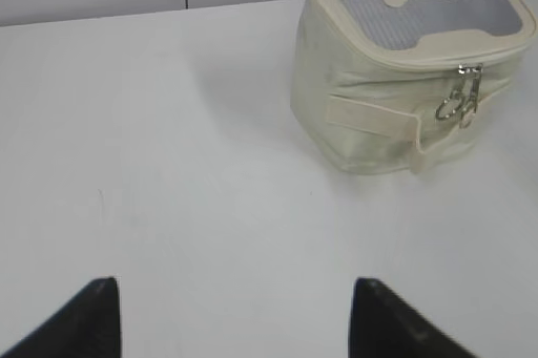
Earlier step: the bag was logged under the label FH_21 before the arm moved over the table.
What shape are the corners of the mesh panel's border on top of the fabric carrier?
The corners of the border are rounded.

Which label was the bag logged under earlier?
The bag was logged under the label FH_21.

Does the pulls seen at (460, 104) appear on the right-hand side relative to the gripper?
yes

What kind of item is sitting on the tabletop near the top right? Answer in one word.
Bag

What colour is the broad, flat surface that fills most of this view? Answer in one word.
White

